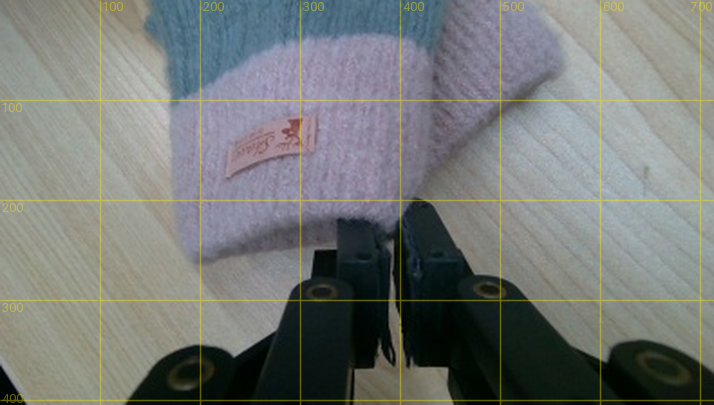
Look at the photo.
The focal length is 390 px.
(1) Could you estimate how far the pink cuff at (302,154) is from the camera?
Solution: Around 8.8cm.
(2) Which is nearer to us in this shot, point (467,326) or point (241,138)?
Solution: Point (467,326).
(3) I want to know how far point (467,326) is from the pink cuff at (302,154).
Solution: Around 4.9cm.
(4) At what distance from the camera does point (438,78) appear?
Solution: Around 12.6cm.
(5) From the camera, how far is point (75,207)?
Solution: Around 14.4cm.
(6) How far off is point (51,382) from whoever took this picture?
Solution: Around 14.1cm.
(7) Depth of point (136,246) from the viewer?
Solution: Around 14.1cm.
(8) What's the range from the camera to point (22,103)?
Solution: Around 14.8cm.
